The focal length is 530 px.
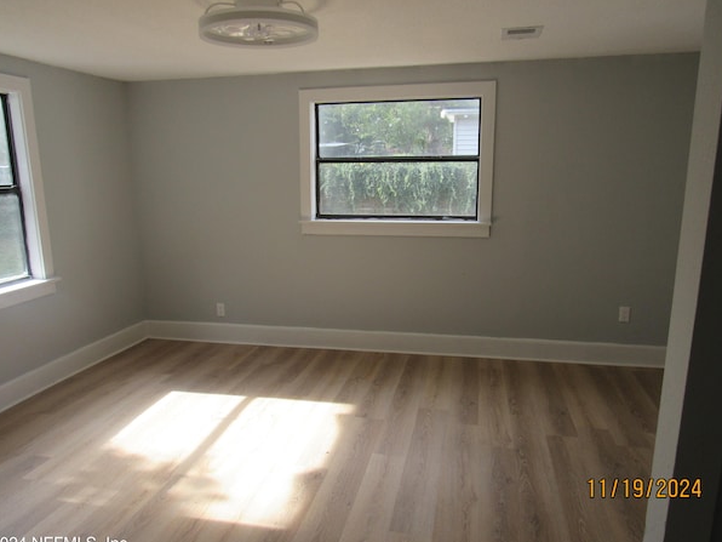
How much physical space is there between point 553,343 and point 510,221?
1.03 meters

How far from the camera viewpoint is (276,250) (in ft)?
14.9

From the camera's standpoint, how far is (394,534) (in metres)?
2.22

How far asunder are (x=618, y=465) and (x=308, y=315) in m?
2.65

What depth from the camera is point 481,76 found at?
13.0ft

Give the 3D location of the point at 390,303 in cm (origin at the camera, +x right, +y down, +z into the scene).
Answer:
(25, 27, 441)

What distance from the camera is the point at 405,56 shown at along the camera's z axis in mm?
3622

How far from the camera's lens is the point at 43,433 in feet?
10.2

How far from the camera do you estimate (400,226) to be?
425 cm

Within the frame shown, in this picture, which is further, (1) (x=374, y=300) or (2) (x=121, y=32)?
(1) (x=374, y=300)

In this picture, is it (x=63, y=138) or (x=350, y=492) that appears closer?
(x=350, y=492)

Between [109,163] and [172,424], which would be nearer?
[172,424]

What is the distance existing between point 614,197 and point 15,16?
3828mm

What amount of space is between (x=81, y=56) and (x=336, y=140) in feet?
6.10

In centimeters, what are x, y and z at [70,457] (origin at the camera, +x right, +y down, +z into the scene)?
(-155, 100, 285)

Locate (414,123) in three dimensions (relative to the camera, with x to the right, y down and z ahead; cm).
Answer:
(42, -116, 420)

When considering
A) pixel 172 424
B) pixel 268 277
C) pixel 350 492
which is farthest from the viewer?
pixel 268 277

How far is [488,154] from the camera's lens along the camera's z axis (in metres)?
4.03

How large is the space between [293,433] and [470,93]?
271cm

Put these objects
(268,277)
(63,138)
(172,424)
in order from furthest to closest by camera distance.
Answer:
(268,277), (63,138), (172,424)

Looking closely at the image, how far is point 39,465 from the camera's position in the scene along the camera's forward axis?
2774mm

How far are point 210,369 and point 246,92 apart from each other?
2.23 meters

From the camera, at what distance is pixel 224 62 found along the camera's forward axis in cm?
378
